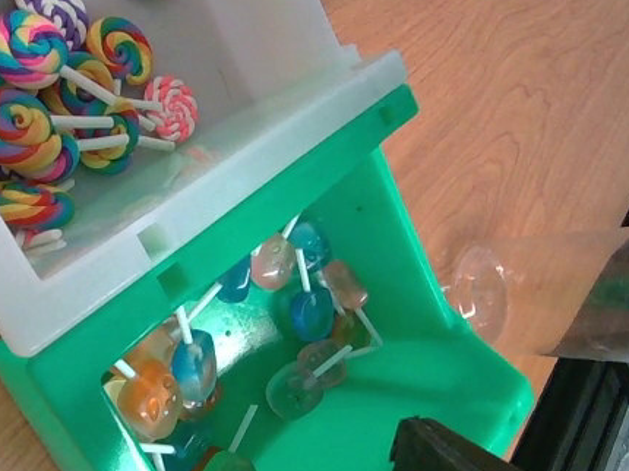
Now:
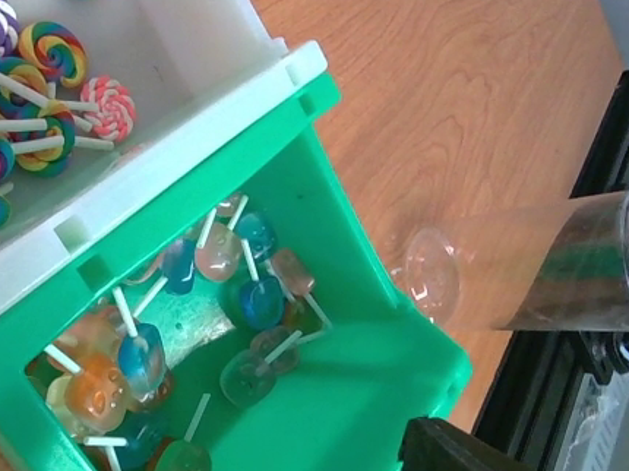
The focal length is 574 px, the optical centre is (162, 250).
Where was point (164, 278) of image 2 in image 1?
[219, 285]
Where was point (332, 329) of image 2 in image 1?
[382, 346]
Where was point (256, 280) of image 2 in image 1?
[308, 291]
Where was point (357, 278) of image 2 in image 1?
[412, 296]
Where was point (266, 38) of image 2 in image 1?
[336, 44]
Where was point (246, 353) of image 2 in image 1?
[294, 365]
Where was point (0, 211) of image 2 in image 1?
[66, 209]
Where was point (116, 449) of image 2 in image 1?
[163, 457]
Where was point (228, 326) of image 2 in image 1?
[277, 337]
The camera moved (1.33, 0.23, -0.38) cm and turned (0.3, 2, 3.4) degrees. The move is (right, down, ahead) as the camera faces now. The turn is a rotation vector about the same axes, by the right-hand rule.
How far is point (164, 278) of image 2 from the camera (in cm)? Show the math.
Match in image 1: (219, 285)
Lens distortion: small
Corrected for the turn = (219, 285) rotated by (-0.3, -2, -3.4) degrees = (201, 285)
Parallax in x = 201 - 164 = 37 px
Pixels from centre = 201 - 162 = 39 px
Depth = (focal length × move right - pixels from centre × move ahead) / parallax = (574 × 1.33 - 39 × (-0.38)) / 37 = (763.42 - (-14.82)) / 37 = 778.24 / 37 = 21.0 cm
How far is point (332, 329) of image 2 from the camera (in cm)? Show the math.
Match in image 1: (382, 346)
Lens distortion: small
Corrected for the turn = (382, 346) rotated by (-0.3, -2, -3.4) degrees = (365, 335)
Parallax in x = 365 - 332 = 33 px
Pixels from centre = 365 - 162 = 203 px
Depth = (focal length × move right - pixels from centre × move ahead) / parallax = (574 × 1.33 - 203 × (-0.38)) / 33 = (763.42 - (-77.14)) / 33 = 840.56 / 33 = 25.5 cm
